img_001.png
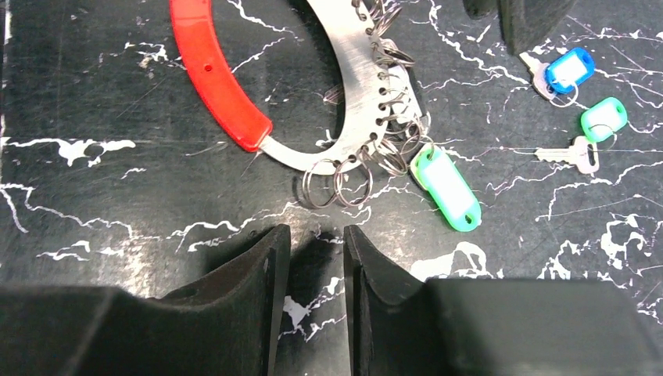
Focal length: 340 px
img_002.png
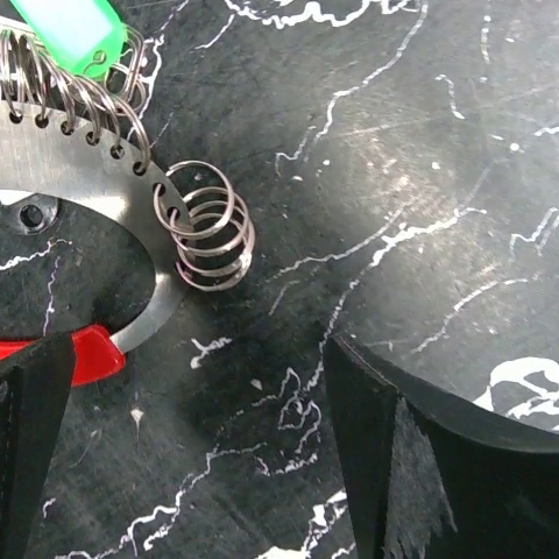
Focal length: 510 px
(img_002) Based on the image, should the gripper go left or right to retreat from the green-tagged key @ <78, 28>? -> right
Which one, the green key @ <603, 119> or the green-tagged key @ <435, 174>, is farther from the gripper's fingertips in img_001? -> the green key
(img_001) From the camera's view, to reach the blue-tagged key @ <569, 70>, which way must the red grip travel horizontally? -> right
